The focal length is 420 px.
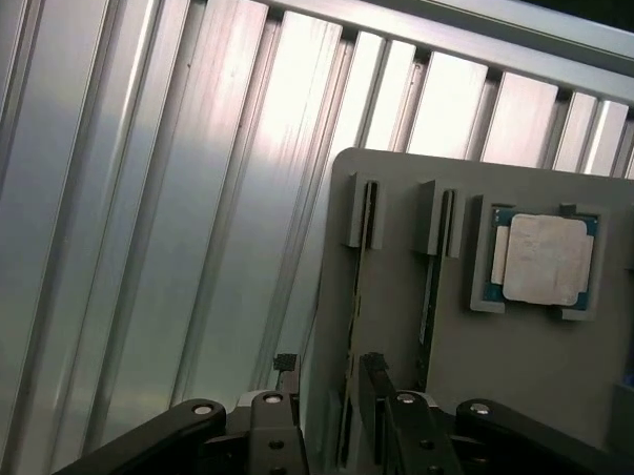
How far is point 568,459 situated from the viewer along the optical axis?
81 millimetres

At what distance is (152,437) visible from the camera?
0.086m

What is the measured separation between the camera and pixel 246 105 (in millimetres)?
215

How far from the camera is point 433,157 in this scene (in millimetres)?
214

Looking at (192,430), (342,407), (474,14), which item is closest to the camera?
(192,430)

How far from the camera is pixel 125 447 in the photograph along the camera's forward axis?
8.2cm

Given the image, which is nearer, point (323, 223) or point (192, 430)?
point (192, 430)

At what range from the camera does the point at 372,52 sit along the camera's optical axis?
21.7cm

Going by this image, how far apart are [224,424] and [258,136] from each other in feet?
0.498

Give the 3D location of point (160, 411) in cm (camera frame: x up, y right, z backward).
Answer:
(-9.2, -8.3, -21.5)

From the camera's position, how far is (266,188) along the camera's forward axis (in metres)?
0.216

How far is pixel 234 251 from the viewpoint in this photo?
216 mm

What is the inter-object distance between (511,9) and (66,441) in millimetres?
328

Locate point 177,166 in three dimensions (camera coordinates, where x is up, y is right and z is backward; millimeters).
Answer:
(37, -73, -213)

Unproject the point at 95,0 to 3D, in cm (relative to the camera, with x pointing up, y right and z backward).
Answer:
(12.2, -11.4, -20.9)

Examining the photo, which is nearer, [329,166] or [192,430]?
[192,430]

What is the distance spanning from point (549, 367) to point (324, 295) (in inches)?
4.92

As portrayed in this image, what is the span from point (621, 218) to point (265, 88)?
0.199 meters

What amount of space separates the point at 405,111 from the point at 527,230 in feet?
0.281

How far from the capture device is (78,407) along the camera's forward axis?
213 millimetres

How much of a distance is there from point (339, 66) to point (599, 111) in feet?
0.469

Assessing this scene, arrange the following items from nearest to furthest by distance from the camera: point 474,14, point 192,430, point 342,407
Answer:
point 192,430 → point 342,407 → point 474,14

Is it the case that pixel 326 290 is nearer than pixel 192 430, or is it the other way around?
pixel 192 430
